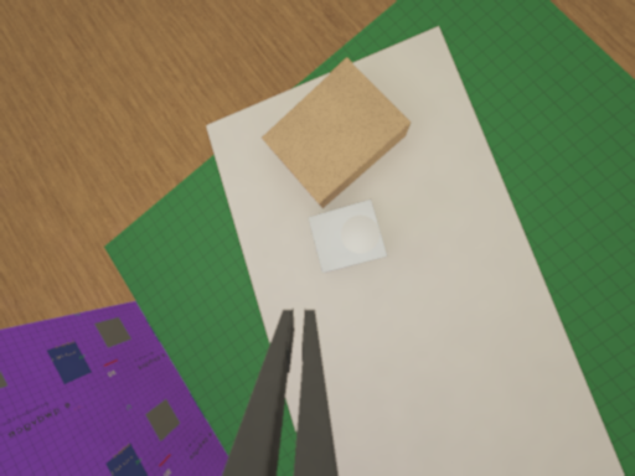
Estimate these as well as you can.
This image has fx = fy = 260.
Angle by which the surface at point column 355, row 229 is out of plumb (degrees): 90
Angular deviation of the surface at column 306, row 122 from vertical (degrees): 90
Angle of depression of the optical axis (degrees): 80
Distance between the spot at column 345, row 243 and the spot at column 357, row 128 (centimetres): 14
